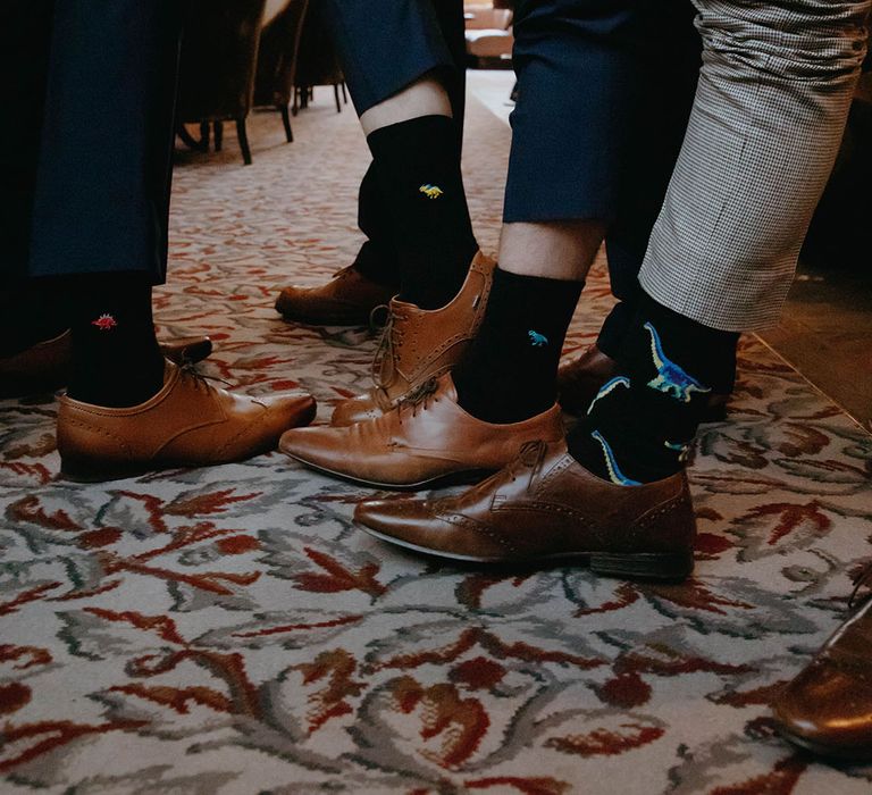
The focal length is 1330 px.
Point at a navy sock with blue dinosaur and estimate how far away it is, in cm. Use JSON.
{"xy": [653, 396], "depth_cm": 107.7}
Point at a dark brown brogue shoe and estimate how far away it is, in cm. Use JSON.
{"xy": [548, 519], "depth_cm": 114.1}
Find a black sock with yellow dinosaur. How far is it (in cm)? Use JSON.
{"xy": [426, 207], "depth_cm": 134.6}
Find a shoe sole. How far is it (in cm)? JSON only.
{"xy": [590, 559], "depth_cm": 115.6}
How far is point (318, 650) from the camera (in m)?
1.049
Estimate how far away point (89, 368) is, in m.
1.299
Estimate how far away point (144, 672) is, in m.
1.022
